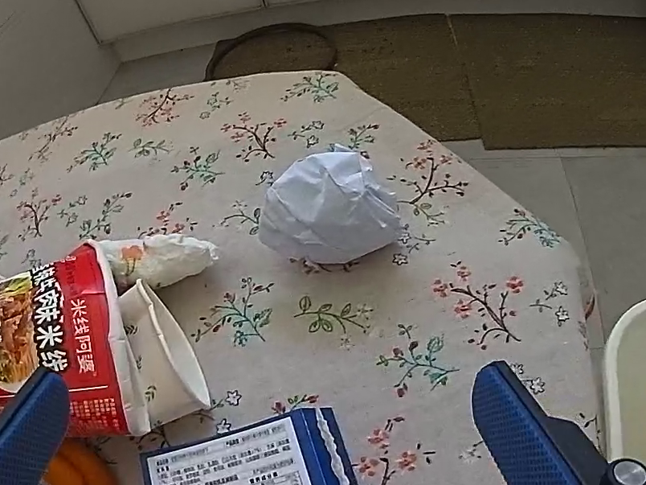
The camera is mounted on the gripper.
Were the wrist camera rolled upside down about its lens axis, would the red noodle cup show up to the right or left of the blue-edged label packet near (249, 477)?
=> right
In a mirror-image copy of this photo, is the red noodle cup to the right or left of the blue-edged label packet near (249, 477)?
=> right
